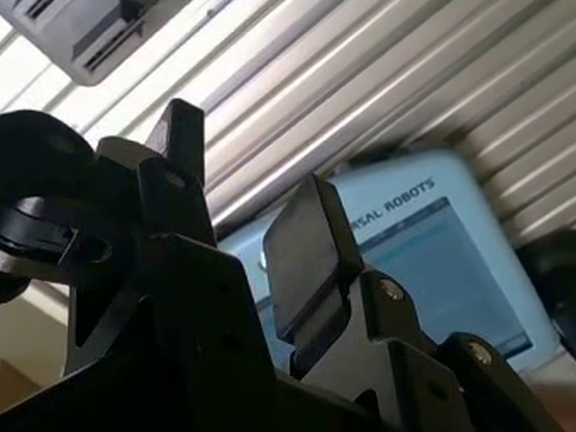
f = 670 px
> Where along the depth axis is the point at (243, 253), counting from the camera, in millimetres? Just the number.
390
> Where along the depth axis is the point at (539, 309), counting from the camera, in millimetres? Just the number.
468
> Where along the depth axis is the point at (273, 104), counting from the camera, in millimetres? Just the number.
372
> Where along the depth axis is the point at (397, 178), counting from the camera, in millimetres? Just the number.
379
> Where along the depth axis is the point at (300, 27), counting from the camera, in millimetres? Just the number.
349
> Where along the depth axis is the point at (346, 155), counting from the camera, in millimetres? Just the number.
401
